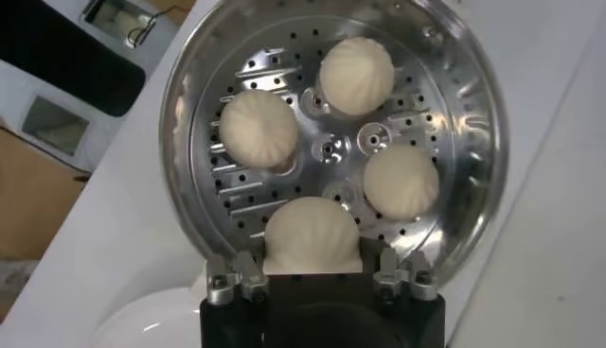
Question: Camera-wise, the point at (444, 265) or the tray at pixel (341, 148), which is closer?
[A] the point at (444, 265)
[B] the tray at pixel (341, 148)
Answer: A

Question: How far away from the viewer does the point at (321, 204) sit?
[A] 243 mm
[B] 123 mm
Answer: A

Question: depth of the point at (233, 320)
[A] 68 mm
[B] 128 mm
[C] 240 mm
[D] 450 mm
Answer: B

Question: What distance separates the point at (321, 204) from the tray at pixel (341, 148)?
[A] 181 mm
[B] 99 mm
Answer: B

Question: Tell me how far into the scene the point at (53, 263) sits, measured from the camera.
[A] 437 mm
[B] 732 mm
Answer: A

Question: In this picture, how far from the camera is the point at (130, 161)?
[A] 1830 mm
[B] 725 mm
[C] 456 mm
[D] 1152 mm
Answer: C

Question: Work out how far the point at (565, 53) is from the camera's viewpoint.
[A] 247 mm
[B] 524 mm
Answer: B

